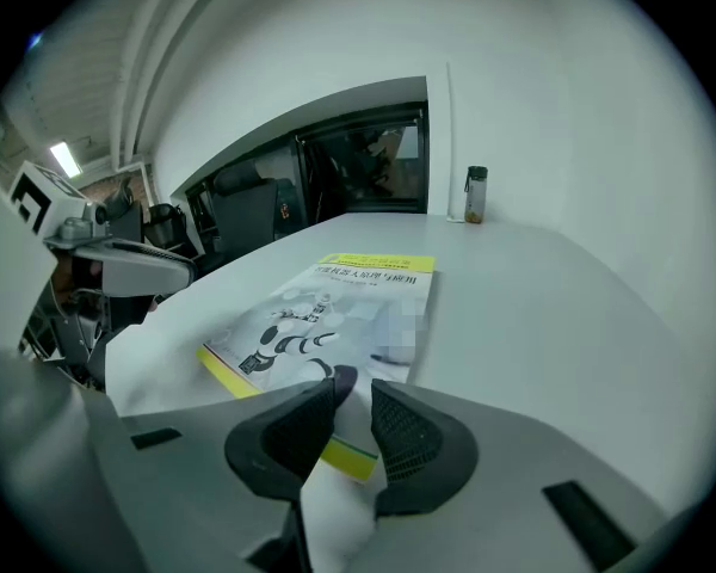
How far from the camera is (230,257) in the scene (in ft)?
3.671

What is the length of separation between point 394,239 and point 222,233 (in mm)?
1241

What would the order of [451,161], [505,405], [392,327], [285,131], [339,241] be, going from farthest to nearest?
[285,131]
[451,161]
[339,241]
[392,327]
[505,405]

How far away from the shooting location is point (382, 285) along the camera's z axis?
0.212m

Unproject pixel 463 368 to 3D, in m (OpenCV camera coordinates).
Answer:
(0.081, 0.062, 0.120)

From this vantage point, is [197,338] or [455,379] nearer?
[455,379]

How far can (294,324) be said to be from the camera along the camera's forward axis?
16.5 cm

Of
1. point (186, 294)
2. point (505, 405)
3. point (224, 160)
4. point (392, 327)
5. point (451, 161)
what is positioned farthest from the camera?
point (224, 160)

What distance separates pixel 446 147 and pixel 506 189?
29.2cm

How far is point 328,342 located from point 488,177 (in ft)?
2.808

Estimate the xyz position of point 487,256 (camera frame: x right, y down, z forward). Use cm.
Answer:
(24.5, -5.9, 30.1)

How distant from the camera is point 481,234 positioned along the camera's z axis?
43.0 cm

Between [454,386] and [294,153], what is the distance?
1.533 m

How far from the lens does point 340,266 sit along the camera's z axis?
0.268 m

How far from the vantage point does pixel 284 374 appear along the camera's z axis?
118mm

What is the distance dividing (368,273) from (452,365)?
15.3cm

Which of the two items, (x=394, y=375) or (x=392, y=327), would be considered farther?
(x=392, y=327)

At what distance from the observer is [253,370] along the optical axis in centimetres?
12.0

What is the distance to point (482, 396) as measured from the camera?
98mm

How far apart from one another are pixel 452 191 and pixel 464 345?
2.503ft

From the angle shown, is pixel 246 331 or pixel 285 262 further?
pixel 285 262

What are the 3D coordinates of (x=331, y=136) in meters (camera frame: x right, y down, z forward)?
(-0.168, -0.989, 0.991)

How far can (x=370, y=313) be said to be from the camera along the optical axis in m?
0.172
